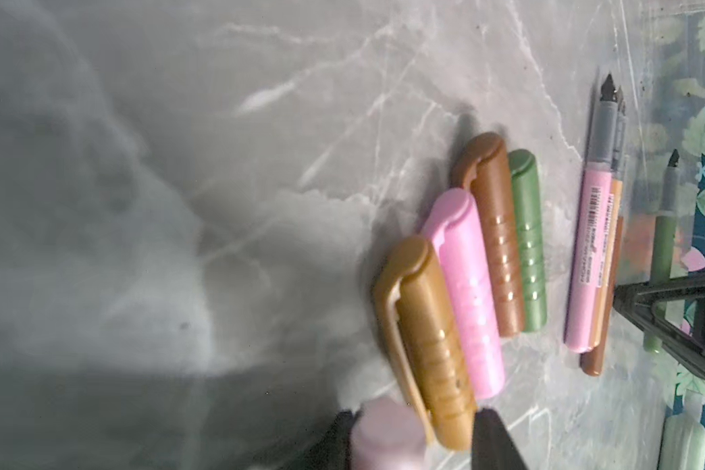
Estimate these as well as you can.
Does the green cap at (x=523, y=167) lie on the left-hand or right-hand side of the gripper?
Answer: Confirmed: right.
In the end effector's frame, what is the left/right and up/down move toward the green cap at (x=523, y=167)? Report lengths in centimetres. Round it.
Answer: It's 3 centimetres right and 3 centimetres up in the gripper's frame.
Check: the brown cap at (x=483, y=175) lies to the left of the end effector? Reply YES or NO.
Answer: NO
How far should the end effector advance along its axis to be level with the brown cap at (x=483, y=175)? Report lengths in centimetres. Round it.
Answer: 5 centimetres forward.
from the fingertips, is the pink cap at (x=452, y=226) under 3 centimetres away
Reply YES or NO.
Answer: NO
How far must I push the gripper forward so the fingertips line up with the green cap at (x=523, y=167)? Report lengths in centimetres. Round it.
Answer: Estimated 6 centimetres.
